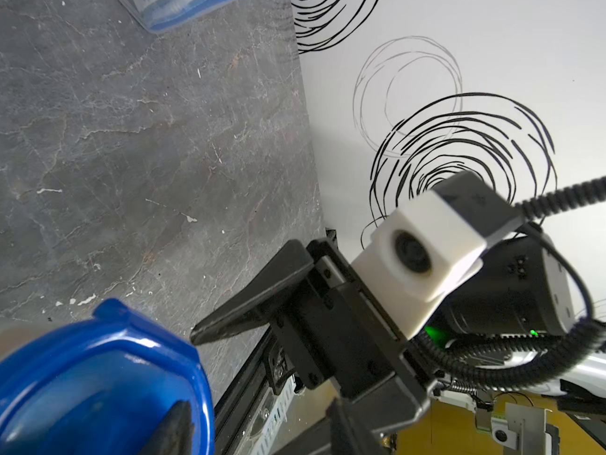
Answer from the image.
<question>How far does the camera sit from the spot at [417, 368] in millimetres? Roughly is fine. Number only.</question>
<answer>180</answer>
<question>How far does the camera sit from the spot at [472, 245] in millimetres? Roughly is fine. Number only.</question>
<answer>126</answer>
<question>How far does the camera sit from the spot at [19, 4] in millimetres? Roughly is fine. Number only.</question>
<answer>171</answer>
